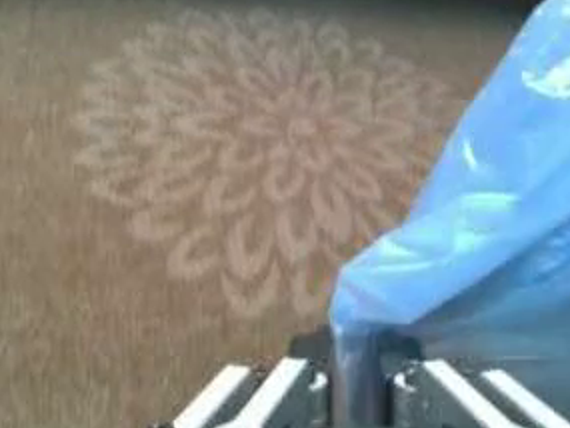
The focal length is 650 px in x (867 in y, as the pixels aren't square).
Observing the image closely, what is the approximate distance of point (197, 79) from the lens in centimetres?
70.0

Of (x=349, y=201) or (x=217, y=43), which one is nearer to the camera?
(x=349, y=201)

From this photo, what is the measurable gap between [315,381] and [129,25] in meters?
0.653

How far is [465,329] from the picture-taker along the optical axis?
18.7 cm

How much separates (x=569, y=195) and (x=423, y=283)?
44 millimetres

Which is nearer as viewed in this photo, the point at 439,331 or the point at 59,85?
the point at 439,331

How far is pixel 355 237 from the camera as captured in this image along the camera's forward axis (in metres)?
0.571

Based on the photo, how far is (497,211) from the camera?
0.599 feet

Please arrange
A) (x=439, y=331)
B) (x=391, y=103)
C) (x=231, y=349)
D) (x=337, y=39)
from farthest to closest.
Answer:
(x=337, y=39) → (x=391, y=103) → (x=231, y=349) → (x=439, y=331)

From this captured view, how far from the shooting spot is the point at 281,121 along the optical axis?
2.218 feet

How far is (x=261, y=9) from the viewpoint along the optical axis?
84.5 cm

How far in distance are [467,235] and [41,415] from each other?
31.4 centimetres

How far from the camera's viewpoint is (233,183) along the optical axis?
593 millimetres

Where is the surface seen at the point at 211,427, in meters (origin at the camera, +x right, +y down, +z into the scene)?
(-0.015, 0.034, 0.144)

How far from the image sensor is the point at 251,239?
548mm

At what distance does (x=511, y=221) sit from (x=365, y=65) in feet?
2.076

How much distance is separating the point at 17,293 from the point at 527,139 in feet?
1.264

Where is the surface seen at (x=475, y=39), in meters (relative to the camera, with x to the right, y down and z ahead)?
(0.270, -0.186, 0.898)

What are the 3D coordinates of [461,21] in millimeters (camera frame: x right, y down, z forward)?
(260, -214, 933)

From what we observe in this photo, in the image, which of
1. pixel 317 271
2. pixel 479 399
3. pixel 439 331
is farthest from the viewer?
pixel 317 271

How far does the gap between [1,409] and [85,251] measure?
4.74 inches

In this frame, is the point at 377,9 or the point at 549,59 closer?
the point at 549,59

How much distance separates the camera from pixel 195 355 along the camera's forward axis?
0.459 meters
